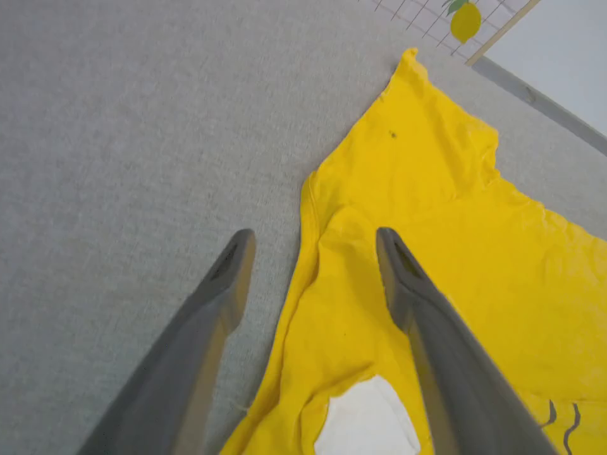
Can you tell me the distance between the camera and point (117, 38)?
0.651 feet

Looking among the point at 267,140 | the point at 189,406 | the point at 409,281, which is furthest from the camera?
the point at 267,140

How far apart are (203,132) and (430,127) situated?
0.640 feet

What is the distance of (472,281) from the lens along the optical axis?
23.2cm

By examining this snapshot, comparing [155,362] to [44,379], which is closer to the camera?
[155,362]

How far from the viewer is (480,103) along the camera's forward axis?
33.8 centimetres

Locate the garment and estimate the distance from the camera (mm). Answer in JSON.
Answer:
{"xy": [470, 253], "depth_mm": 240}

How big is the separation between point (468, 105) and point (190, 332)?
359 millimetres

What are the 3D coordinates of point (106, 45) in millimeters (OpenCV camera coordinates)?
(-130, -120, 194)

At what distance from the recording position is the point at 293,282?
0.18m

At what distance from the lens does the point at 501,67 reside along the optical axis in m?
1.01

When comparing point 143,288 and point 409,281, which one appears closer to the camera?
point 409,281

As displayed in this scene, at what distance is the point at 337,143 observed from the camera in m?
0.23

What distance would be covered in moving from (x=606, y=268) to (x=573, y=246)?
5.6cm

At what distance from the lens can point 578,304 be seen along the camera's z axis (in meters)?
0.27

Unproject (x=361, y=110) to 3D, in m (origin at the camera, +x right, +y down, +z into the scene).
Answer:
(0.049, -0.098, 0.254)

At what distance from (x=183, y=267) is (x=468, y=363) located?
14.5cm

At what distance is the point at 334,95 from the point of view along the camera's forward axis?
0.816ft
